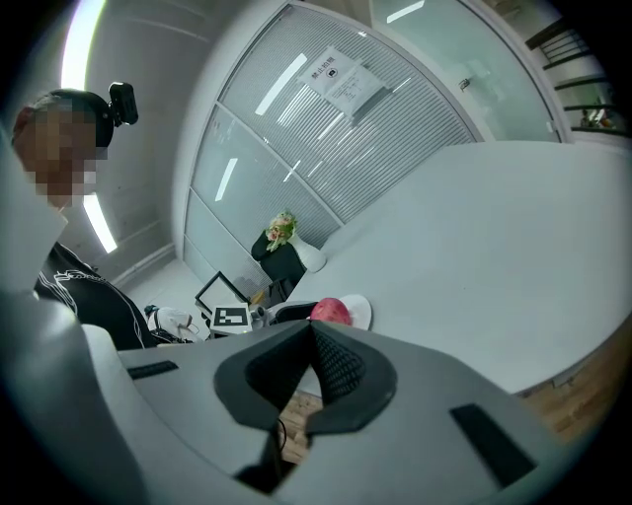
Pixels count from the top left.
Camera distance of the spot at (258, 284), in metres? Its depth is about 2.00 metres.
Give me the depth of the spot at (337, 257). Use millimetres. I'd estimate 652 millimetres.
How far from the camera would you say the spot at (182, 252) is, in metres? 2.71 metres, roughly.
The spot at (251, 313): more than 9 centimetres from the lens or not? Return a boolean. True
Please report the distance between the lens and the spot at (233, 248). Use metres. Roughly 1.81 metres from the viewpoint.
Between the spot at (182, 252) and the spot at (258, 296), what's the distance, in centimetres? roughly 254 centimetres
